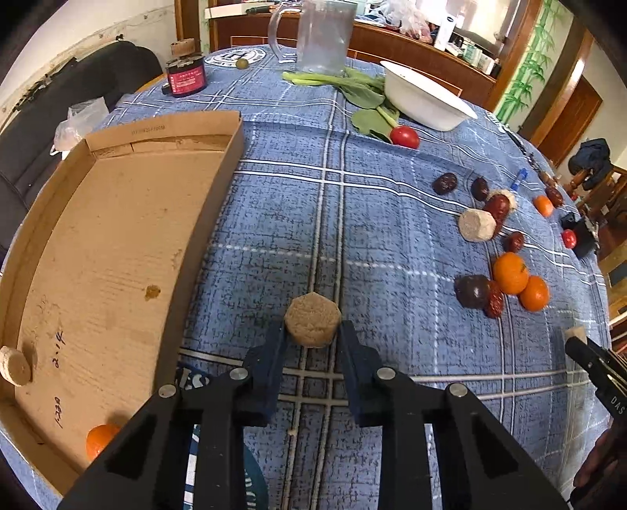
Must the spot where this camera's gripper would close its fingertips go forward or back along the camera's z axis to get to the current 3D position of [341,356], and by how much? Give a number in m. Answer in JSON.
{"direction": "back", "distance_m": 0.030}

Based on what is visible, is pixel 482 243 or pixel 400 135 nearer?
pixel 482 243

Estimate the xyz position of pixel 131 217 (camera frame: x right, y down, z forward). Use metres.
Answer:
(-0.140, -0.036, 0.145)

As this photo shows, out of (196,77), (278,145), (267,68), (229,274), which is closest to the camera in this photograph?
(229,274)

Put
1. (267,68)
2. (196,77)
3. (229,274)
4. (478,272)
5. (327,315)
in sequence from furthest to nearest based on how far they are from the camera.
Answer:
(267,68)
(196,77)
(478,272)
(229,274)
(327,315)

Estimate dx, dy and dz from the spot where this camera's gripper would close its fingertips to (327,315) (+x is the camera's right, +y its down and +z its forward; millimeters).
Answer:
(7, -10, -14)

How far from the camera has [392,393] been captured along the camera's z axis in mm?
66

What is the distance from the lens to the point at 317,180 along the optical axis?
0.601 ft

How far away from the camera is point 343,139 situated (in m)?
0.205

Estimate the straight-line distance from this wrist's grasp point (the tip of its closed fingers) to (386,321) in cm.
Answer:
4.4

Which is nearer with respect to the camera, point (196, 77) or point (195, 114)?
point (195, 114)

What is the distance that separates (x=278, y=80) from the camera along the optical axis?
0.280m

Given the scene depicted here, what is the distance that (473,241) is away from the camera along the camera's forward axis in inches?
6.71

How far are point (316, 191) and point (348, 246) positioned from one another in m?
0.052

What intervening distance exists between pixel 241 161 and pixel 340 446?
216 millimetres

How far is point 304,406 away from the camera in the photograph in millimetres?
110

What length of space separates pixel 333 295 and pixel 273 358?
6.2 centimetres

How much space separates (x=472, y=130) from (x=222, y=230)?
0.414 metres

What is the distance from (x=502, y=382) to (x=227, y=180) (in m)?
0.256

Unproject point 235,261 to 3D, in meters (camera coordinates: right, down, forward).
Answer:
(-0.047, -0.001, 0.143)

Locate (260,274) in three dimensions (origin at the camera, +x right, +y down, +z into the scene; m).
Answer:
(-0.031, 0.006, 0.141)

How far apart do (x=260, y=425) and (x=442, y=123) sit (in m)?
0.349

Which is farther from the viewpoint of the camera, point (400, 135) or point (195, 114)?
point (400, 135)

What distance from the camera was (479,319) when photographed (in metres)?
0.144

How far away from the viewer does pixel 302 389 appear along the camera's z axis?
0.375 ft

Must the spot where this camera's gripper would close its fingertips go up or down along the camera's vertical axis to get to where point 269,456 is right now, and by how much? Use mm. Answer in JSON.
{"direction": "down", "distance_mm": 65}

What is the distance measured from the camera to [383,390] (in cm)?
7.1
